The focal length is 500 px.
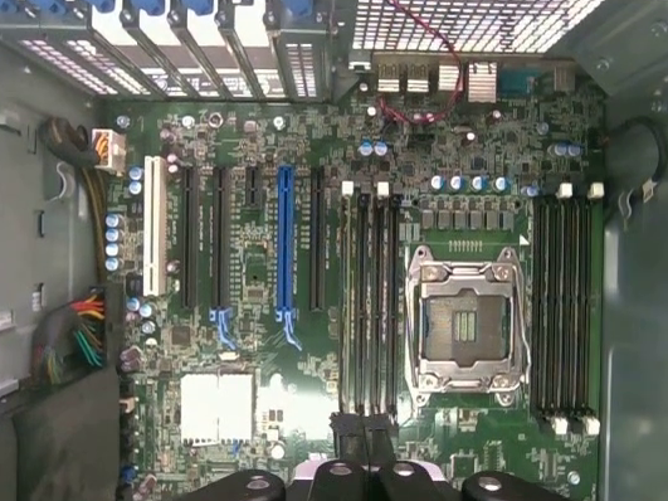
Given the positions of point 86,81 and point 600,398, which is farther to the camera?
point 600,398

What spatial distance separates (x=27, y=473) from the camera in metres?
0.212

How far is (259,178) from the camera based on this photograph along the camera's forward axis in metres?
0.315

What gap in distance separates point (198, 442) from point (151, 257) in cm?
12.2

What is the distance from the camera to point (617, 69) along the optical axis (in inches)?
9.90

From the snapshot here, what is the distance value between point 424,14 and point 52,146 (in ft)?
0.656

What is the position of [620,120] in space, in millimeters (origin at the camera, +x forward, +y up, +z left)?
(302, 81, -178)

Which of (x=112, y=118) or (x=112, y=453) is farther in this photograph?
(x=112, y=118)

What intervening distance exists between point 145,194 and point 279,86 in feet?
0.349

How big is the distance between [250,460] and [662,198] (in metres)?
0.293

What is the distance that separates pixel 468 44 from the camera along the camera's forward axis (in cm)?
27.3

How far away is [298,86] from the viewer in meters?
0.289

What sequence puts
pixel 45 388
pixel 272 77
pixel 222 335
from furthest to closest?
pixel 222 335, pixel 272 77, pixel 45 388

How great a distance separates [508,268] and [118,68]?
10.18 inches

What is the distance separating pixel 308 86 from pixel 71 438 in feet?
0.743

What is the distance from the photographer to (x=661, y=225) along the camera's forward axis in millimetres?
271

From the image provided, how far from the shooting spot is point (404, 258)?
1.056 ft

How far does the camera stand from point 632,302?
296 millimetres

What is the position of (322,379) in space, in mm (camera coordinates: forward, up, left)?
(323, -84, 7)

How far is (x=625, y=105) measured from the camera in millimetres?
296

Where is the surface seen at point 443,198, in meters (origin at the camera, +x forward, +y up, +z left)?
(0.322, 0.034, -0.071)

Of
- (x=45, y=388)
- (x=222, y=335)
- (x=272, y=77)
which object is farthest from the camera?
(x=222, y=335)

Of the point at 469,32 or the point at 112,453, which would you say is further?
the point at 112,453
